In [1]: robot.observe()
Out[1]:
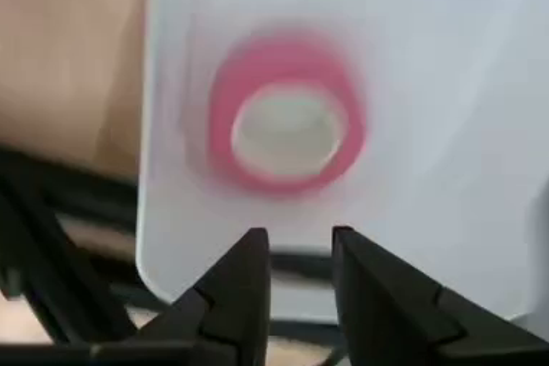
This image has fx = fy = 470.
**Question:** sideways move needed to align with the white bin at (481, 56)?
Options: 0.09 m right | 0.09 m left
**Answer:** 0.09 m right

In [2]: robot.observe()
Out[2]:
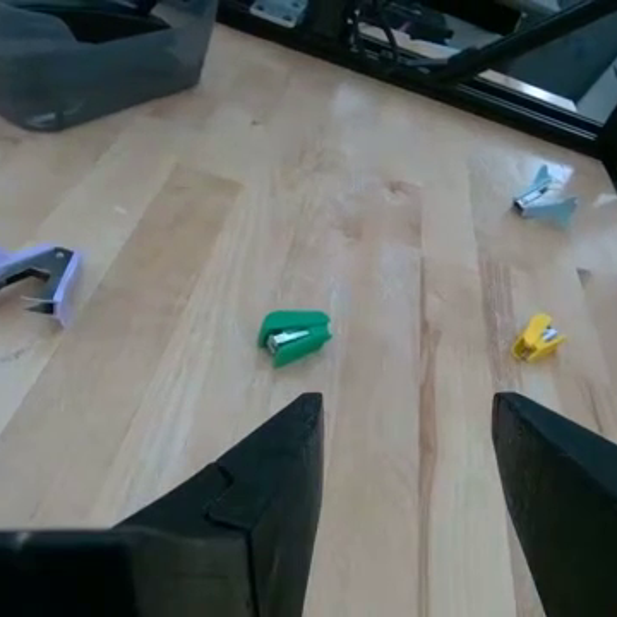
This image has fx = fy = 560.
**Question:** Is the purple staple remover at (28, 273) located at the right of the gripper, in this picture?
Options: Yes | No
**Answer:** No

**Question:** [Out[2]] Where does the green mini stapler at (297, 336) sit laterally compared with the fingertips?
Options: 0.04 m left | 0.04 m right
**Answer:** 0.04 m left

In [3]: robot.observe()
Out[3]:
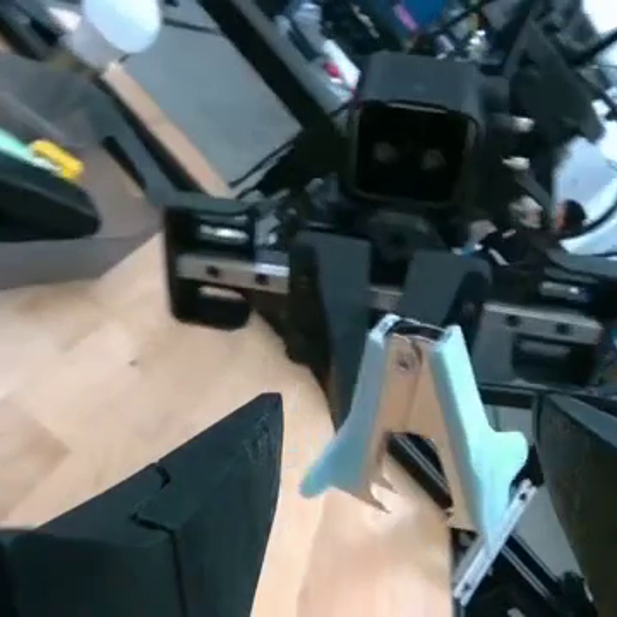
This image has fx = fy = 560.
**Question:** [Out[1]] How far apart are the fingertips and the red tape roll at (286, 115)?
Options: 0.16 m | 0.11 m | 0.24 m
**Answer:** 0.11 m

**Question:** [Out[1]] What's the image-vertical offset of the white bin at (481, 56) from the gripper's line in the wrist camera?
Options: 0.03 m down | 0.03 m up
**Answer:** 0.03 m up

